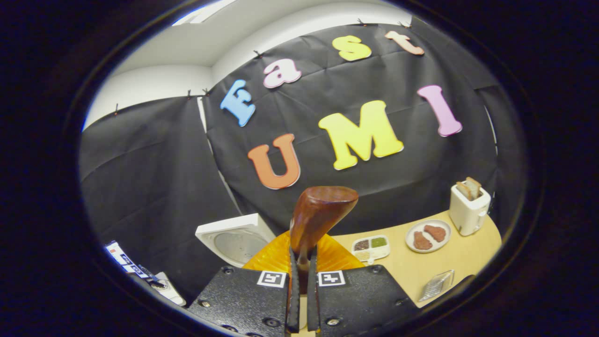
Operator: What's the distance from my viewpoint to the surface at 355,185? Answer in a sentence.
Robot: The estimated depth of the surface at 355,185 from the camera is 69.8 centimetres.
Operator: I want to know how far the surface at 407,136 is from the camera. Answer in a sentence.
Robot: From the viewpoint of this photo, the surface at 407,136 is 56.4 centimetres away.
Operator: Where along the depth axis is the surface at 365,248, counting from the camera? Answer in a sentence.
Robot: Looking through the camera, the surface at 365,248 is about 51.3 centimetres away.
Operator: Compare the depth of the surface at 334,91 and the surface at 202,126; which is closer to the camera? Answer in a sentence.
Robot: Weighing the surface at 334,91 against the surface at 202,126 for camera distance, the nearer is the surface at 334,91.
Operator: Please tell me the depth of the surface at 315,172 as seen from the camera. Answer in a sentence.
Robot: The camera sees the surface at 315,172 at a depth of 76.6 centimetres.
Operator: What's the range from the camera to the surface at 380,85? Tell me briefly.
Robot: The depth at the surface at 380,85 is 57.3 centimetres.
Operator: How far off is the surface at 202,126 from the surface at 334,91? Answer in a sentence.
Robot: A string stretched from the surface at 334,91 to the surface at 202,126 would measure 88.0 centimetres.
